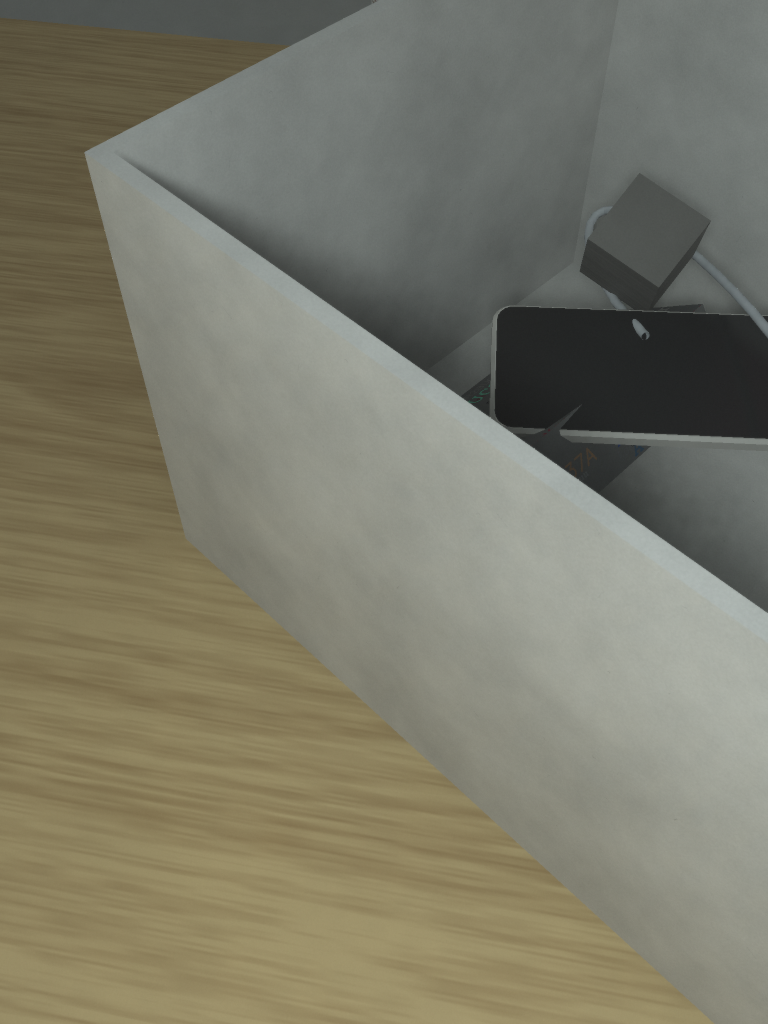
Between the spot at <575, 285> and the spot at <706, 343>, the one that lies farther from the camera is the spot at <575, 285>.
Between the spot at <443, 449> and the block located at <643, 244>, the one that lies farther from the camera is the block located at <643, 244>.
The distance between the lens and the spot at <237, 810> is 17.6 inches.
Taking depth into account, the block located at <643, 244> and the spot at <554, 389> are 2.9 inches apart.
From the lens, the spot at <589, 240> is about 18.5 inches away.
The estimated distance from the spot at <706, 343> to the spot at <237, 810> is 11.3 inches.
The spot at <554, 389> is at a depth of 18.4 inches.
